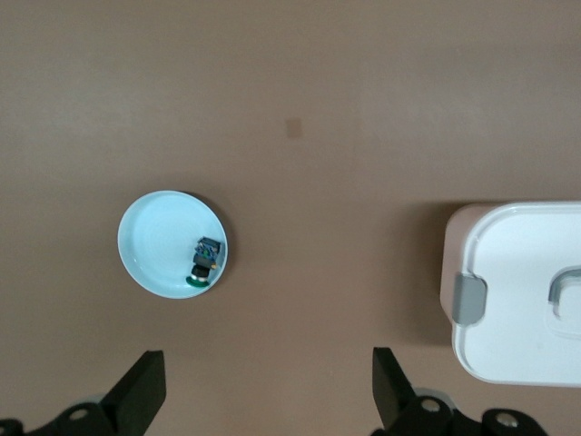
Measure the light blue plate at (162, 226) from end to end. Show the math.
Physical size ≈ 18.3 cm
Edge pixels: (118, 244), (227, 244)
Size in the image = 227 − 118 = 109 px
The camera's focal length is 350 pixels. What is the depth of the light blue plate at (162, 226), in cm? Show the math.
Distance from the camera = focal length × physical size / size in the image = 350 × 18.3 / 109 = 58.8 cm
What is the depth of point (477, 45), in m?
0.51
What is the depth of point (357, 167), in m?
0.56
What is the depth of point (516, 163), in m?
0.54
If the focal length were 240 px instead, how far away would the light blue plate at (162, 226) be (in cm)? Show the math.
Distance from the camera = focal length × physical size / size in the image = 240 × 18.3 / 109 = 40.3 cm
